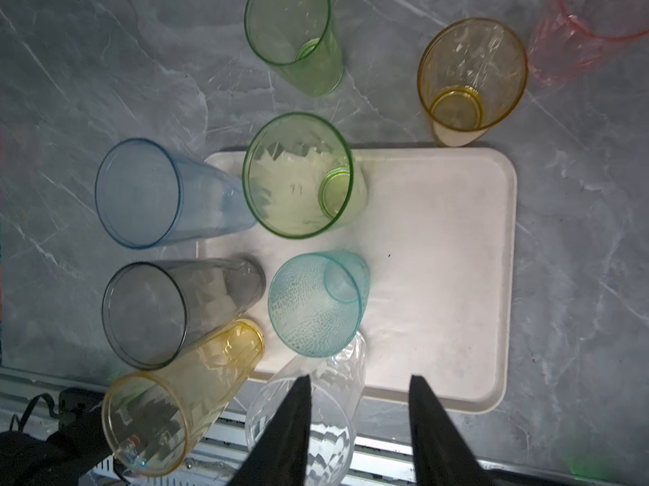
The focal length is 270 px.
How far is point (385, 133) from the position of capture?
31.1cm

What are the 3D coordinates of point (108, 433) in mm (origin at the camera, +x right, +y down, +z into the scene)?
(-178, 149, 258)

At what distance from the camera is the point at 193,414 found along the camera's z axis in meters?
0.242

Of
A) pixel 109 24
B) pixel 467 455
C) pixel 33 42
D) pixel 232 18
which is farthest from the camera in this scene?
pixel 33 42

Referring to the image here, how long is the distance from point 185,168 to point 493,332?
33.5 centimetres

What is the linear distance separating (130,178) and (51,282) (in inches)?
14.74

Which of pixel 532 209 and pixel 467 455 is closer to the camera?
pixel 467 455

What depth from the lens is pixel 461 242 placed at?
0.287 metres

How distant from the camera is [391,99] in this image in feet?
1.005

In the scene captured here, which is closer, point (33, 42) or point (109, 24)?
point (109, 24)

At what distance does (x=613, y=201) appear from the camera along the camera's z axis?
0.793 ft

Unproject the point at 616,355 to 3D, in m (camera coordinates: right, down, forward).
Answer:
(0.300, 0.110, 0.248)

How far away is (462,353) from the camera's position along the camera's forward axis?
0.294 meters

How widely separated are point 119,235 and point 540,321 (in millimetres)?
407

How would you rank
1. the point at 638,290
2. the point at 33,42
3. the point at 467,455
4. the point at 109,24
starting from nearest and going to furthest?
1. the point at 467,455
2. the point at 638,290
3. the point at 109,24
4. the point at 33,42

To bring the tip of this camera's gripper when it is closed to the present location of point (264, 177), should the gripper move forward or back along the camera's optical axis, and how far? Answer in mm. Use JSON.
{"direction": "forward", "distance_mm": 129}

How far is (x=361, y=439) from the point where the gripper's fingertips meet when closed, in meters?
0.308

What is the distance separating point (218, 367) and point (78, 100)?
43.7 centimetres

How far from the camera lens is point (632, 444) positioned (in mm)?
248

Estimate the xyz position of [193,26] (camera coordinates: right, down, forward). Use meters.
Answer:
(-0.172, -0.272, 0.382)

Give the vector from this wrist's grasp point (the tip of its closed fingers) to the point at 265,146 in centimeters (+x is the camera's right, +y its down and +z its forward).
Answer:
(-5.3, -11.6, 11.4)

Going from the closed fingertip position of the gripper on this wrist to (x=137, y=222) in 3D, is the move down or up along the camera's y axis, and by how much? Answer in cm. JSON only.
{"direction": "up", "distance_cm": 6.4}

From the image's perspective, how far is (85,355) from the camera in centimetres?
47.2

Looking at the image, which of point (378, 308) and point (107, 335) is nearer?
point (107, 335)

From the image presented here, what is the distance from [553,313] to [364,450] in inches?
10.54

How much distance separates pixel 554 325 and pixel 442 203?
0.169 meters

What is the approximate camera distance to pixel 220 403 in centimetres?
27.9
